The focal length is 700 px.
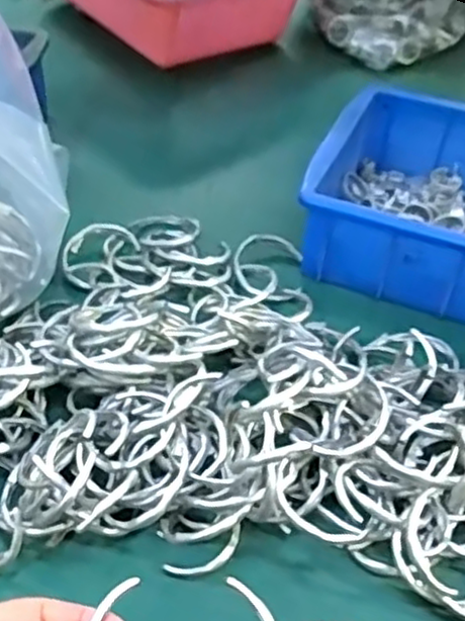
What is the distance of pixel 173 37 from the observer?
0.72 meters

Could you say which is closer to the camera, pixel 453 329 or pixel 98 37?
pixel 453 329

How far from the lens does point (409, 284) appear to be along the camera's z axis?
517 millimetres

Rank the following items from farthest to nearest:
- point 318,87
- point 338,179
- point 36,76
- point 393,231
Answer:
point 318,87
point 36,76
point 338,179
point 393,231

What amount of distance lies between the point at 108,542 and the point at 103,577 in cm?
2.0

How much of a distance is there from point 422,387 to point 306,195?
0.520 feet

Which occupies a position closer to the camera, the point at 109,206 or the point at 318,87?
the point at 109,206

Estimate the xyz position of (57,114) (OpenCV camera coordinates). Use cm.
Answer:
(-17.2, -18.3, 71.5)

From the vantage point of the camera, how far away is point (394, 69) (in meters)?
0.80

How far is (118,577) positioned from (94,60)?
59.6cm

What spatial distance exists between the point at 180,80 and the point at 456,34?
290mm

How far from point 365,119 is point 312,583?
38.4 cm

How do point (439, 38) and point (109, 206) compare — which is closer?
point (109, 206)

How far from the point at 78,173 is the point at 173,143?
0.343 feet

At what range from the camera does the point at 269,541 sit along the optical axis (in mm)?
379

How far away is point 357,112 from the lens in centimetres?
59.5

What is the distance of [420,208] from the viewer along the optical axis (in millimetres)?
580

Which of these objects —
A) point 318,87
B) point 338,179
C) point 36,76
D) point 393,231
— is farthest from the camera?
point 318,87

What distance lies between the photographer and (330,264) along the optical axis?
1.757 ft

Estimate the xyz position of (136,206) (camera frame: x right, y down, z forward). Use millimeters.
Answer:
(-84, -86, 630)

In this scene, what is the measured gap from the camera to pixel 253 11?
77.5 centimetres

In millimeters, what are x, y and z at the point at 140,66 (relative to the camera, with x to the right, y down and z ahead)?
(-100, -248, 790)

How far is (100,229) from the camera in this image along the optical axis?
568 mm
